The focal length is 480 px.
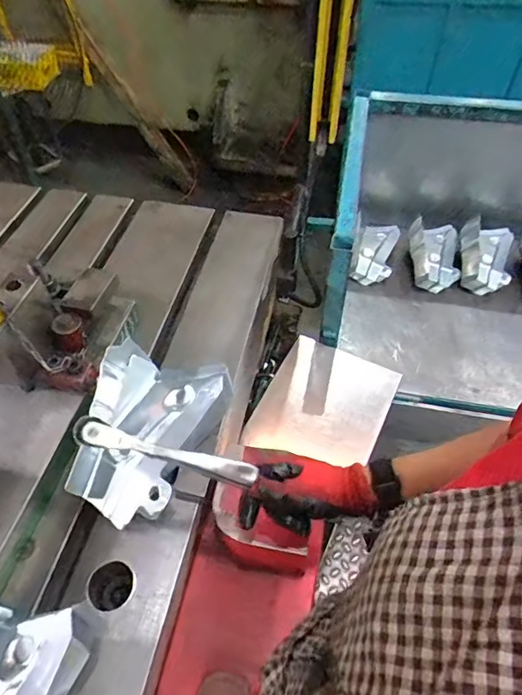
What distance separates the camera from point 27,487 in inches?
21.73

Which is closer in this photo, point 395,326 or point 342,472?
point 342,472

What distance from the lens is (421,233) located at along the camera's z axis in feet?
4.662

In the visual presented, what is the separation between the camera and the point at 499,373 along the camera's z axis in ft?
3.791

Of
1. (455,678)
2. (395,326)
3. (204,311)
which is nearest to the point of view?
(455,678)

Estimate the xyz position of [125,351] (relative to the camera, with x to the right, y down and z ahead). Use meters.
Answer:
(-0.172, 0.005, 0.610)

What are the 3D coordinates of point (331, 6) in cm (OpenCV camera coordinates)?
(11.4, -54.9, 77.0)

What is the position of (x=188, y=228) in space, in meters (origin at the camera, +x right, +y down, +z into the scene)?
(-0.144, -0.236, 0.949)

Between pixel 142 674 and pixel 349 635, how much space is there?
33.0 cm

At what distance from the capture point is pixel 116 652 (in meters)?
0.496

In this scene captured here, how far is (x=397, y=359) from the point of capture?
1176mm

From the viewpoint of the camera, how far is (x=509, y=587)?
0.707 ft

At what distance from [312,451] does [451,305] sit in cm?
66.2

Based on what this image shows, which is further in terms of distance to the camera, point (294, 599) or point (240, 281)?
point (240, 281)

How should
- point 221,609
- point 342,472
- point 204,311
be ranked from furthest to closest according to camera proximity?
1. point 204,311
2. point 221,609
3. point 342,472

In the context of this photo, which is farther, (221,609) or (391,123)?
(391,123)

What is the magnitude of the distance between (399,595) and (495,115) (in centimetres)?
127.8

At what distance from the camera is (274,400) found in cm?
94.9

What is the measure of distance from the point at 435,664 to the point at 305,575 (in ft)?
1.264

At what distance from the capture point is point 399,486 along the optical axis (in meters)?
0.474

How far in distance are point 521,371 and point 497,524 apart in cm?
104.5

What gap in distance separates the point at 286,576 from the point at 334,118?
0.795 meters

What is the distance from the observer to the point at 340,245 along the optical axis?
0.881 meters
